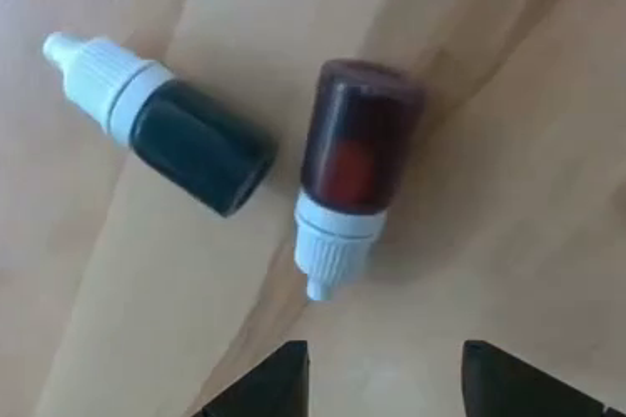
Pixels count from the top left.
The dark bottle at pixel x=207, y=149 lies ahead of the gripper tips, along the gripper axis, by 0.4 inches.
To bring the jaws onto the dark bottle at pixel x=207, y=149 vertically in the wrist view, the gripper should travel 1.7 inches up.
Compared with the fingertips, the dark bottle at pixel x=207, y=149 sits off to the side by 1.5 inches left.
